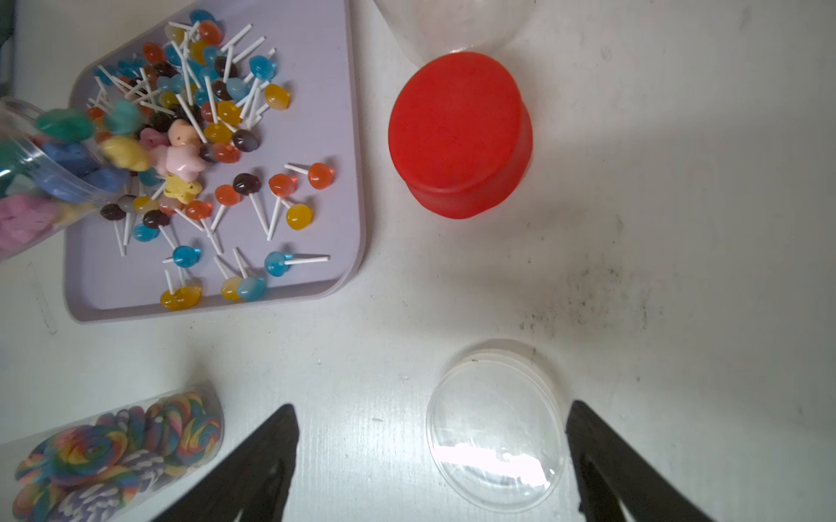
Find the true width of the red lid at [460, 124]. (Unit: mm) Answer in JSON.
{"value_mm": 62}
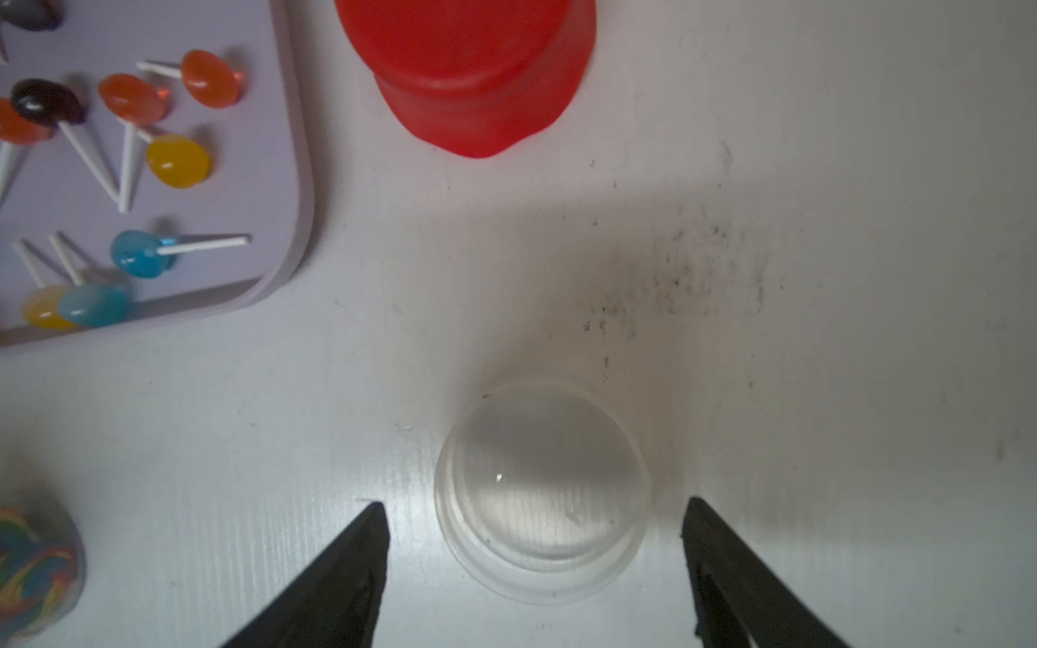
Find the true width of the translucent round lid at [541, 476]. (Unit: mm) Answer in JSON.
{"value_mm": 70}
